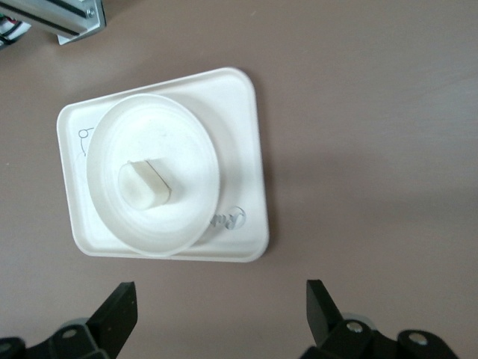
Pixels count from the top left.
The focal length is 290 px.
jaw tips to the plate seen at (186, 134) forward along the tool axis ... 199 millimeters
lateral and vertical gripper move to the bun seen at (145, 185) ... 100 millimeters to the left / 34 millimeters up
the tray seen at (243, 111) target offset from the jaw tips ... 16 millimeters to the right / 117 millimeters up / 173 millimeters forward
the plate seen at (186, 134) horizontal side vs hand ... left
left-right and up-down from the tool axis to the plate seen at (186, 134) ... 53 millimeters to the left / 94 millimeters up
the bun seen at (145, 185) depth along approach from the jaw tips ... 183 millimeters
